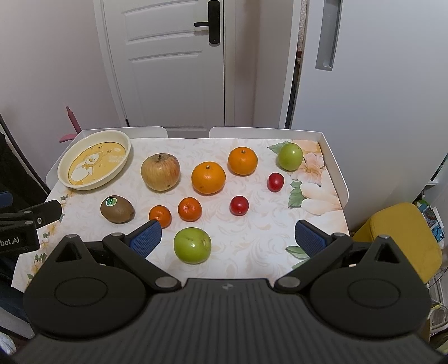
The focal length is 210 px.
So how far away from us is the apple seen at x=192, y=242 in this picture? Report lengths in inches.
It's about 10.4 in away.
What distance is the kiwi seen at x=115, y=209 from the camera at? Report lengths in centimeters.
Looks like 31.3 cm.
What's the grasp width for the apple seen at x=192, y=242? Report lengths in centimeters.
Maybe 5.2 cm.
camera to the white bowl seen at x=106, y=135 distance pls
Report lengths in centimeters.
Maybe 48.1 cm.
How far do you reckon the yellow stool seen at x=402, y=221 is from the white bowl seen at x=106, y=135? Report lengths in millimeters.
Close to 1133 mm.
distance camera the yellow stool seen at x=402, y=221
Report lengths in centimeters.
I'd say 64.5 cm.
